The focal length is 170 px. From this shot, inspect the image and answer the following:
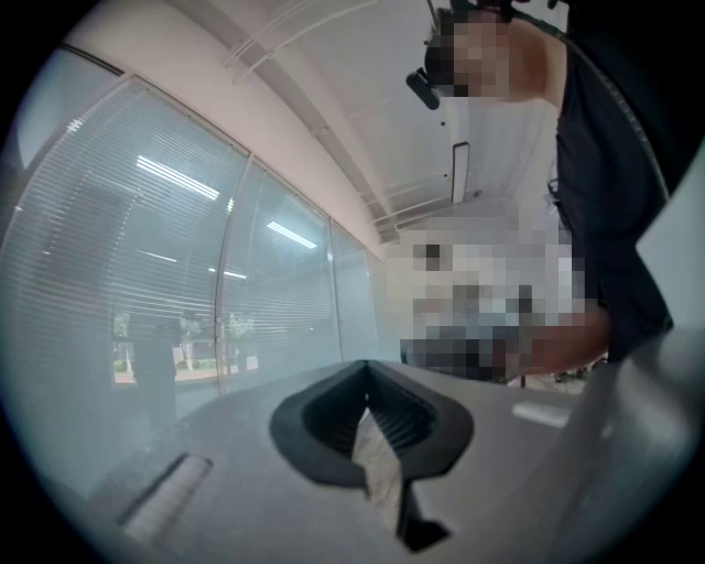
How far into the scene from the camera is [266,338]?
0.841m

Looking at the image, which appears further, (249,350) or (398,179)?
(398,179)

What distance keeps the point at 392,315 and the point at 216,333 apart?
2782 mm

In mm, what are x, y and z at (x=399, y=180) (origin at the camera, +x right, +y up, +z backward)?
(726, 1681, -2504)

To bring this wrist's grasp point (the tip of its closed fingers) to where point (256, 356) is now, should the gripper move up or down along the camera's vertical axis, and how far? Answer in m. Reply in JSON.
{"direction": "down", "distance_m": 0.353}

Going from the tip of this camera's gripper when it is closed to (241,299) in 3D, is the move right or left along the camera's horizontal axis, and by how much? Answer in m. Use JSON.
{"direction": "left", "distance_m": 0.606}

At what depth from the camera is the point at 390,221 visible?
341.6 centimetres

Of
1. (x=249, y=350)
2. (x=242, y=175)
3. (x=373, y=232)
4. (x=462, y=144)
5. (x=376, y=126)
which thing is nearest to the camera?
(x=249, y=350)

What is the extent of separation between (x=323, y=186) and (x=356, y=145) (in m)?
0.823

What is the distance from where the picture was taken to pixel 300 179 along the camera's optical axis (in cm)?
139.2

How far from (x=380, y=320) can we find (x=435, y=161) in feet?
8.612

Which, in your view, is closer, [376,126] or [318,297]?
[318,297]

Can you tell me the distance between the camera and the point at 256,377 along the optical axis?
0.719 metres

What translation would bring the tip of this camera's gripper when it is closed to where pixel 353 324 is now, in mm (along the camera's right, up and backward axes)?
(-40, -423, -1627)

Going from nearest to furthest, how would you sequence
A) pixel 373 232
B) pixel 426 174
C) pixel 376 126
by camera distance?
pixel 376 126 → pixel 426 174 → pixel 373 232

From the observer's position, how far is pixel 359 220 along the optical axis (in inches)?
103.32

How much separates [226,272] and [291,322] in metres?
0.504

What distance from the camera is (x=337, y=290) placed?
162.0cm

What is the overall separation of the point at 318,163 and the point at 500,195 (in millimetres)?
3343

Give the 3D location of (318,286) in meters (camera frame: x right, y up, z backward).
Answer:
(-0.313, -0.059, -1.377)

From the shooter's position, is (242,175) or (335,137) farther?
(335,137)

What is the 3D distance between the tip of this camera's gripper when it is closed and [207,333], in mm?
835

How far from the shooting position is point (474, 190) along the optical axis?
2402 mm

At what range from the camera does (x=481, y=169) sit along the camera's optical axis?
2011 millimetres

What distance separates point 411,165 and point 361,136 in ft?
2.971

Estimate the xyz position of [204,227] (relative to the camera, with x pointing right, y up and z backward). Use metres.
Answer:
(-0.751, 0.260, -0.634)

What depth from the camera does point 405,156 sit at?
2081 millimetres
